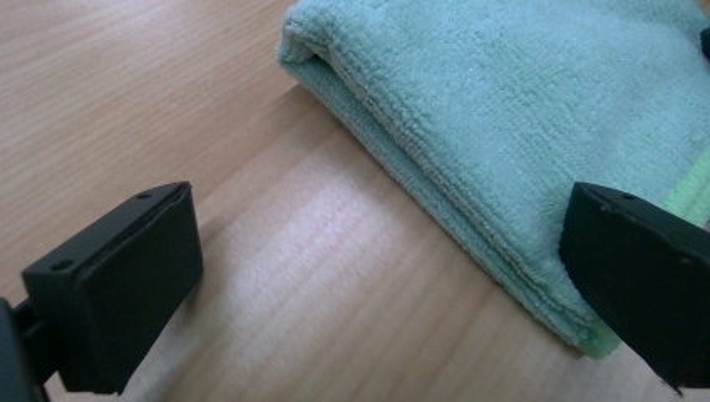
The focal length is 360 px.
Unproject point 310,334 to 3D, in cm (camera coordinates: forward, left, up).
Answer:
(9.0, 1.1, -3.3)

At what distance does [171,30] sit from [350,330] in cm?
11.8

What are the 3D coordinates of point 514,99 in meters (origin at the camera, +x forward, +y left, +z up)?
(0.095, -0.042, 0.027)

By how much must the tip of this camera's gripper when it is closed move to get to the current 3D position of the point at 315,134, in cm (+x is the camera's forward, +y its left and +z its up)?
(0.2, 2.2, 2.3)

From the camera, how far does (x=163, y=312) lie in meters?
0.07

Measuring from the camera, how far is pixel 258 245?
98mm

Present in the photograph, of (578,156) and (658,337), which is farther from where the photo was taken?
(578,156)

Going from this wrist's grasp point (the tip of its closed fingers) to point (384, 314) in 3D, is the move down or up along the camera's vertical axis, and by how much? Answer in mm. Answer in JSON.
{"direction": "down", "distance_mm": 27}

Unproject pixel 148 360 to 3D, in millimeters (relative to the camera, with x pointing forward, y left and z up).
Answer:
(85, 49, -38)

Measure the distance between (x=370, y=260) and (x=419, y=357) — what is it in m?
0.03

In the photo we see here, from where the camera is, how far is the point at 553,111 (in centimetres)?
9.5

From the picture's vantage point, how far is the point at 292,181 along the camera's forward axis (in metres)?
0.11

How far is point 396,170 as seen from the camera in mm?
98

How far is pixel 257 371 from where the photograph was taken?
8.6 cm

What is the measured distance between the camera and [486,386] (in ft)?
0.28

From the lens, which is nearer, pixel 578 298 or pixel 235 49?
pixel 578 298

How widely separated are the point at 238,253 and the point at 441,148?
5.9 cm

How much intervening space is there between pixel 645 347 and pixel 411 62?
7.8 cm

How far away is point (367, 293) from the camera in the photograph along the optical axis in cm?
9.4

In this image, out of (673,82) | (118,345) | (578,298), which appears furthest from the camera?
(673,82)

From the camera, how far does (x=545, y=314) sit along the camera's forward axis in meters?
0.09

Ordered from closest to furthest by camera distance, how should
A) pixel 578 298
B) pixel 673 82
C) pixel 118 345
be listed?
pixel 118 345, pixel 578 298, pixel 673 82

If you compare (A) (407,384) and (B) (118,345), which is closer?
(B) (118,345)

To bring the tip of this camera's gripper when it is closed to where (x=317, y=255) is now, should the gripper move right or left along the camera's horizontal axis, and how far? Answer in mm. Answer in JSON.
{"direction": "left", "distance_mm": 20}

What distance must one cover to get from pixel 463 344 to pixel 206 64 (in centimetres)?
11.7

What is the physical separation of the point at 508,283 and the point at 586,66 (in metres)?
0.07

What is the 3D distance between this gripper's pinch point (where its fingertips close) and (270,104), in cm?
5.0
